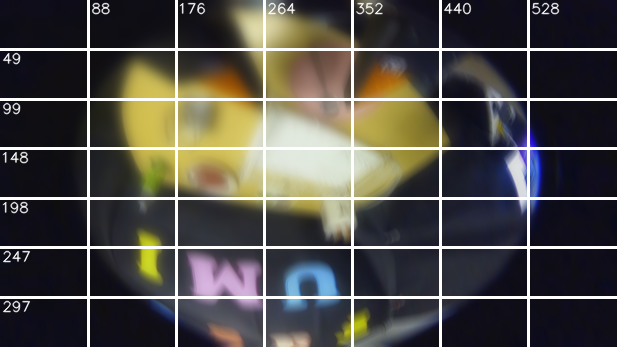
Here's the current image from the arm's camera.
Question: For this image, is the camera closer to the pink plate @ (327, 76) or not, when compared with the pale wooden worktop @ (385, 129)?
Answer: yes

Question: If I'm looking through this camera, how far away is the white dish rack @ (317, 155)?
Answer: Close to 45.2 cm.

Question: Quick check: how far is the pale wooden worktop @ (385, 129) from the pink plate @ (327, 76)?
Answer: Approximately 23.6 cm.

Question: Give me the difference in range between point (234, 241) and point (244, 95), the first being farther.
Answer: By about 48.4 cm.

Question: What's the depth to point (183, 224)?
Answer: Maybe 52.7 cm.

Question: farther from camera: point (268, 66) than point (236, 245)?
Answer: no

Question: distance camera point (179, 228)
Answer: Roughly 50.2 cm from the viewpoint.

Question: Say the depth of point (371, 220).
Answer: The depth is 96.0 cm.

